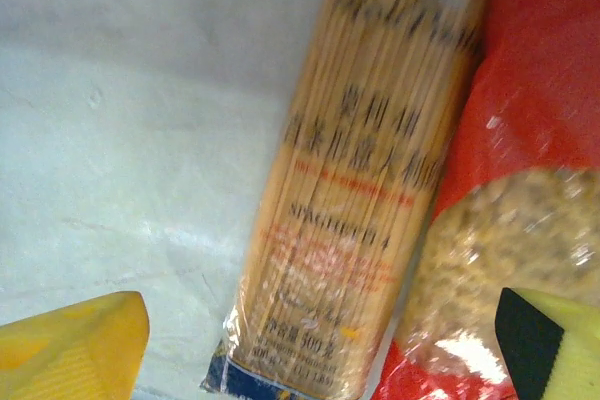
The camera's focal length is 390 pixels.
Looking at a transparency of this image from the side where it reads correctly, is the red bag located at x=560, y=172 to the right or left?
right
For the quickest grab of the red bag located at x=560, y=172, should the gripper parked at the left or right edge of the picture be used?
right
